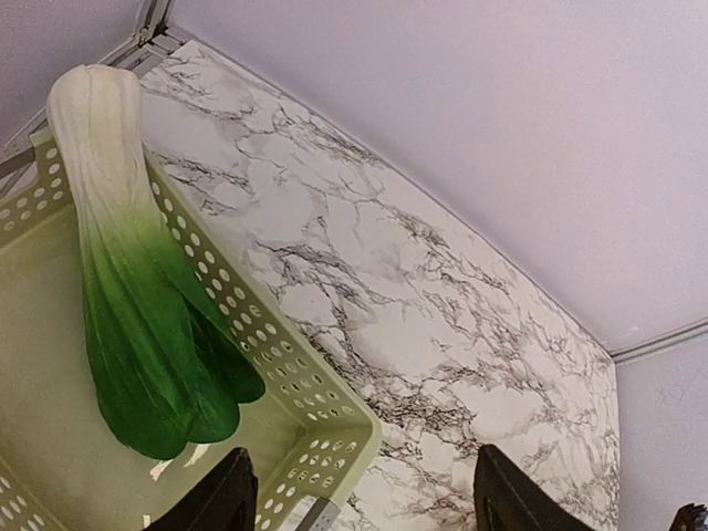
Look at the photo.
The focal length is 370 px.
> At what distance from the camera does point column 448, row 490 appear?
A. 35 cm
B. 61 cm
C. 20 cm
A
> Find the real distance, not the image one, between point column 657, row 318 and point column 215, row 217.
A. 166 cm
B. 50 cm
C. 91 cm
C
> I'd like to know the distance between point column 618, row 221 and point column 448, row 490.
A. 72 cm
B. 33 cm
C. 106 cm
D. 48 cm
D
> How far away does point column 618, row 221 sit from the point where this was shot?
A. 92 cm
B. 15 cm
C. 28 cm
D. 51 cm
D
